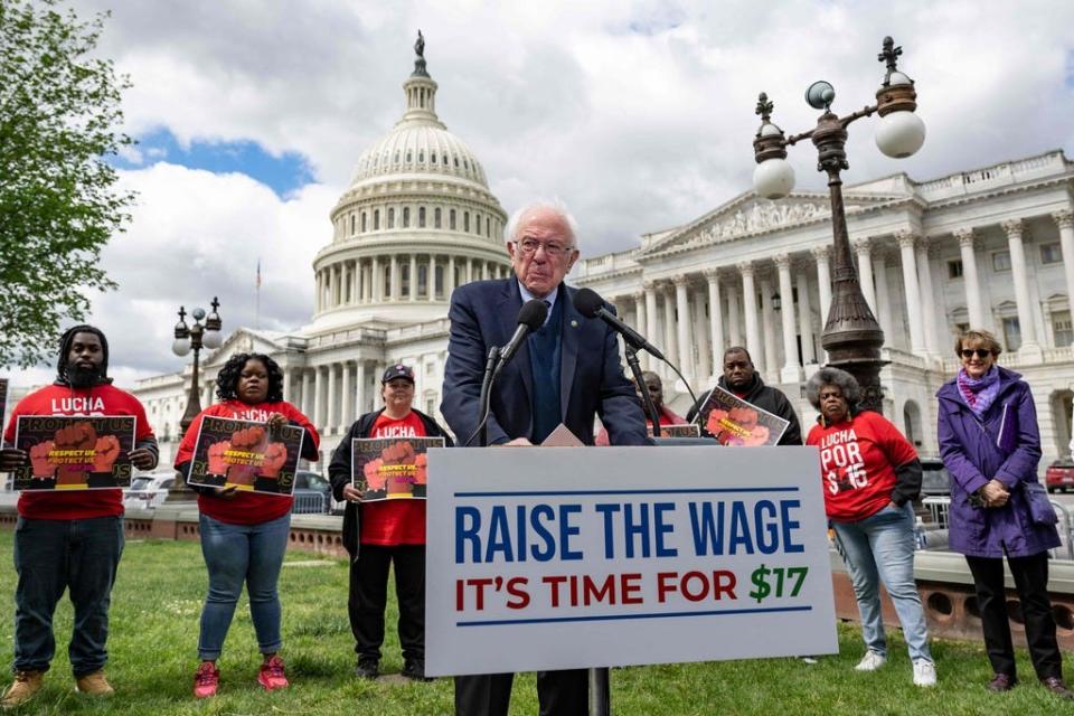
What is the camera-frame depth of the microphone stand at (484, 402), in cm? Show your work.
Opposite edges: (499, 347), (474, 446)
True size across the line of sight ~ 35.2 cm
Apparent size = sqrt((499 - 474)**2 + (446 - 347)**2) = 102 px
Focal length ~ 770 px
Distance = focal length * true size / apparent size = 770 * 35.2 / 102 = 265.7 cm
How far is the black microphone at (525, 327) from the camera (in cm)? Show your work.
Opposite edges: (537, 299), (500, 371)
True size across the line of sight ~ 29.7 cm
Apparent size = sqrt((537 - 500)**2 + (371 - 299)**2) = 81 px
Distance = focal length * true size / apparent size = 770 * 29.7 / 81 = 282.3 cm
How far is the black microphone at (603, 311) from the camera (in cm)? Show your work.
Opposite edges: (582, 288), (660, 360)
True size across the line of sight ~ 43.8 cm
Apparent size = sqrt((660 - 582)**2 + (360 - 288)**2) = 106 px
Distance = focal length * true size / apparent size = 770 * 43.8 / 106 = 318.2 cm
